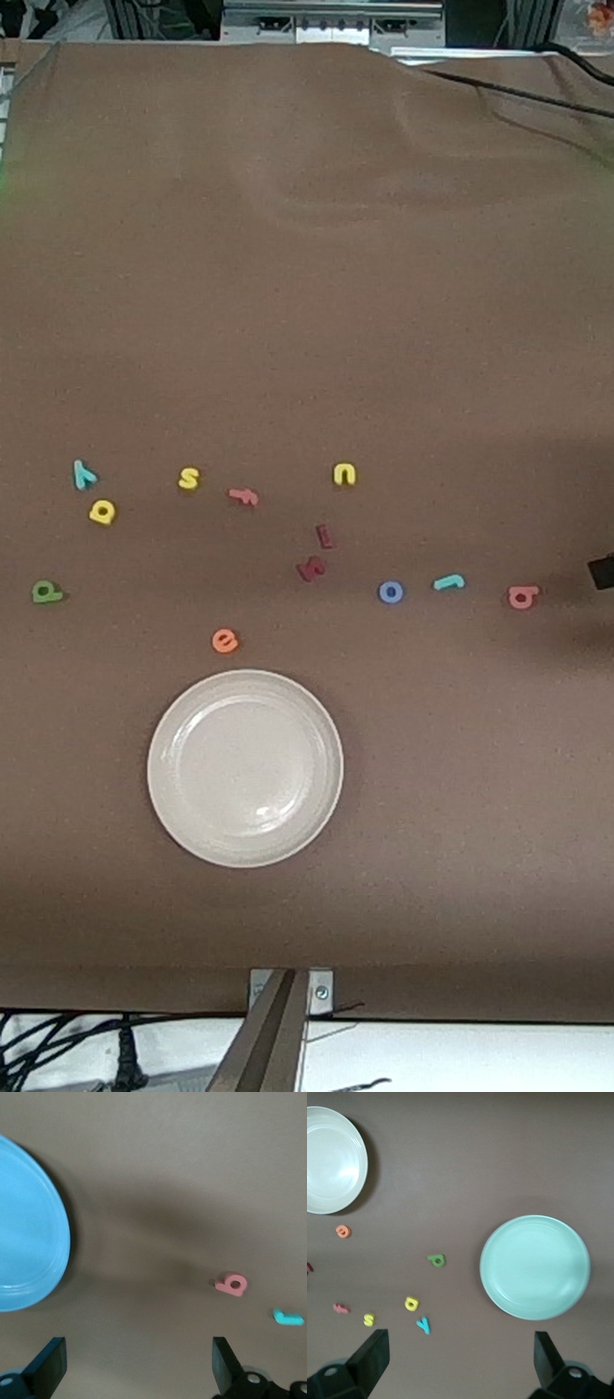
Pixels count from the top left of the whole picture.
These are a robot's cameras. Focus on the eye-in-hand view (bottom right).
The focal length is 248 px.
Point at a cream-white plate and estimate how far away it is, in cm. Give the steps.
Pixel: (320, 1158)
Endpoints: (320, 1106), (320, 1214)
Size in pixels = 1214 - 1106 = 108 px
Real size ≈ 20.2 cm
Distance = focal length × real size / size in pixels = 248 × 20.2 / 108 = 46.4 cm
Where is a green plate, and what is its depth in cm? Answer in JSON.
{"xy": [534, 1267], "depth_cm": 48.2}
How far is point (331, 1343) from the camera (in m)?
0.55
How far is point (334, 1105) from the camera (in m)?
0.48
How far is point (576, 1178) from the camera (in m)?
0.46
